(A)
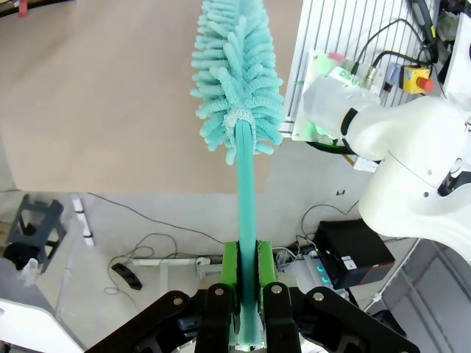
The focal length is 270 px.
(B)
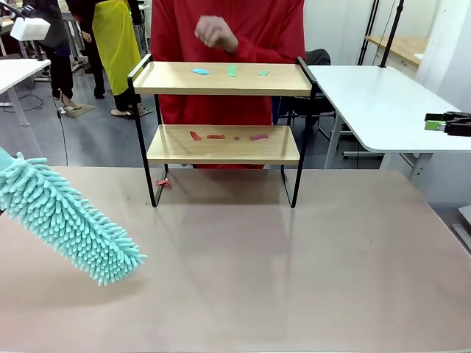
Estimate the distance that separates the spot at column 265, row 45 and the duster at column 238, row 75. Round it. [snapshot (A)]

Approx. 0.04 m.

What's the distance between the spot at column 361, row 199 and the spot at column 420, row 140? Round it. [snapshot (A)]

Approx. 0.14 m.

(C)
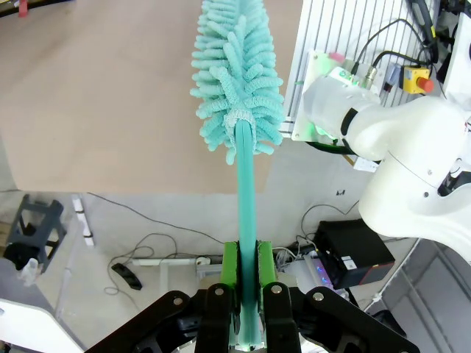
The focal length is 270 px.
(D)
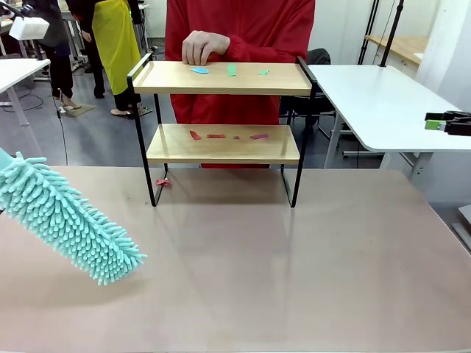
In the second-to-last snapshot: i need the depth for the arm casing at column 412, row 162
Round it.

Approx. 0.34 m.

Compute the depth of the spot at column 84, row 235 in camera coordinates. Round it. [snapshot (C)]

Approx. 1.66 m.

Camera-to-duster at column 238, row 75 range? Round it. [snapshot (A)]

Approx. 0.17 m.

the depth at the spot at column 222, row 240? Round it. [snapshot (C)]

Approx. 1.91 m.

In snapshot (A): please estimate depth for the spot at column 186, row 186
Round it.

Approx. 0.56 m.

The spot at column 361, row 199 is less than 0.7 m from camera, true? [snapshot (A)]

Yes.

